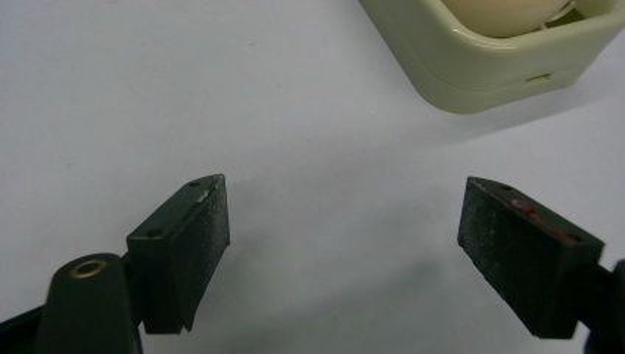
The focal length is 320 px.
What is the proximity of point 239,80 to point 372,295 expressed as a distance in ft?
0.35

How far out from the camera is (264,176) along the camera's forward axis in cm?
12.4

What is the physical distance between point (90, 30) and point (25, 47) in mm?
29

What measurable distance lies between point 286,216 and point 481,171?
0.08 metres

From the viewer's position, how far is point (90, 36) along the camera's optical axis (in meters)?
0.16

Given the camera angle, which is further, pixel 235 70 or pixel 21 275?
pixel 235 70

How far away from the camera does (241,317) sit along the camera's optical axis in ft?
0.33

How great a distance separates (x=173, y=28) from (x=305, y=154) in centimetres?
9.9

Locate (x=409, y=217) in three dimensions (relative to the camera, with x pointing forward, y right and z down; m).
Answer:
(0.118, 0.035, 0.015)

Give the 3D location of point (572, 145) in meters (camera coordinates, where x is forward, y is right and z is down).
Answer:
(0.134, 0.110, -0.014)

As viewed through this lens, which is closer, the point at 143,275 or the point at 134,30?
the point at 143,275

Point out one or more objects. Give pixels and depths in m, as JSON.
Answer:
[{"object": "soap", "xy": [509, 15], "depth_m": 0.124}, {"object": "dish", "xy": [472, 73], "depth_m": 0.122}]

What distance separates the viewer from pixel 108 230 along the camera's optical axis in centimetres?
11.2

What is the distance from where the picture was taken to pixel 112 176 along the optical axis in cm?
12.2

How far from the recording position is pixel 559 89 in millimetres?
148

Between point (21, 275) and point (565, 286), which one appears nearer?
point (565, 286)

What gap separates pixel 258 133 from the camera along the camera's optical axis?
0.13 metres

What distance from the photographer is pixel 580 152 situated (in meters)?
0.13
